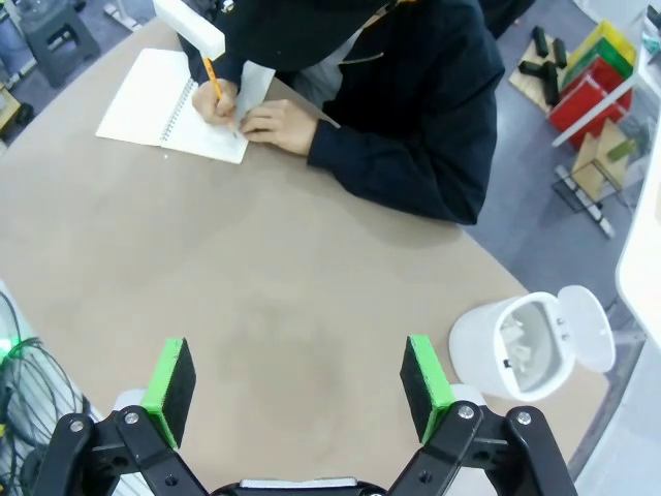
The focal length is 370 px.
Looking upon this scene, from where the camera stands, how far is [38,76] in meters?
1.471

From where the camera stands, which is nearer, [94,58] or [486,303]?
[486,303]

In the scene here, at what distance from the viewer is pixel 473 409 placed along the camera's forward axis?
0.310 feet

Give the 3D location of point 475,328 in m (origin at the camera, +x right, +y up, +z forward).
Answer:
(0.194, -0.094, 0.474)

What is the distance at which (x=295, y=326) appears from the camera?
524 millimetres

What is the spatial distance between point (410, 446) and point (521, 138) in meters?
1.804

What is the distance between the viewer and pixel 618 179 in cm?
138.9

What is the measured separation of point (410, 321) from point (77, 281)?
518 mm

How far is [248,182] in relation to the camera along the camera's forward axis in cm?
56.1

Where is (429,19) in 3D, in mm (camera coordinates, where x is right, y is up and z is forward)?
(137, 334, 439)

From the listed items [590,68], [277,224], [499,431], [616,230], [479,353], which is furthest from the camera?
[616,230]

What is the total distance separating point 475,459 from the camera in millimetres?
92

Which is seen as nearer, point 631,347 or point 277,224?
point 277,224

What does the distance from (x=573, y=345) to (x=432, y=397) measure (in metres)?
0.445

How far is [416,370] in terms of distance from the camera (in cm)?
11.8

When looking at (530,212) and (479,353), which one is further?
(530,212)

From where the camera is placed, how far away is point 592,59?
1.541 metres

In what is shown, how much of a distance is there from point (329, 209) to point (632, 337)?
36.96 inches

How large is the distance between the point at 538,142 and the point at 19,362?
91.61 inches

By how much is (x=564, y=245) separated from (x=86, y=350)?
6.482 feet

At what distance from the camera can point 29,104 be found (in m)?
1.370

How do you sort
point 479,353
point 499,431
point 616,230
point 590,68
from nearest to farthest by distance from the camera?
point 499,431 < point 479,353 < point 590,68 < point 616,230

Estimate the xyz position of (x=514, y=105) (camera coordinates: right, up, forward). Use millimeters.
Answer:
(1032, 854, 1819)
